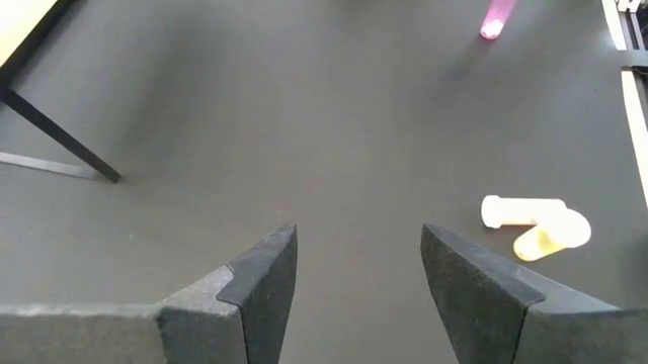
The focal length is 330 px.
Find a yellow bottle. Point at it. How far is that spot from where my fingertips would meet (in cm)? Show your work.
Where the fingertips would meet: at (357, 242), depth ~ 11.0 cm
Yellow bottle: at (561, 232), depth ~ 22.8 cm
Forward = object depth - fingertip depth = 22.8 - 11.0 = 11.8 cm
Right of the fingertips ~ 15.5 cm
Down from the fingertips ~ 1.4 cm
Total distance = sqrt(forward**2 + right**2 + down**2) = sqrt(11.8**2 + 15.5**2 + 1.4**2) = 19.5 cm
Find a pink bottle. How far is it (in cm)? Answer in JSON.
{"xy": [489, 30], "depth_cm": 39.4}
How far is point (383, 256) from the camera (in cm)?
28.7
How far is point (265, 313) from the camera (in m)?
0.072
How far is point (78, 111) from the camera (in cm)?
37.8
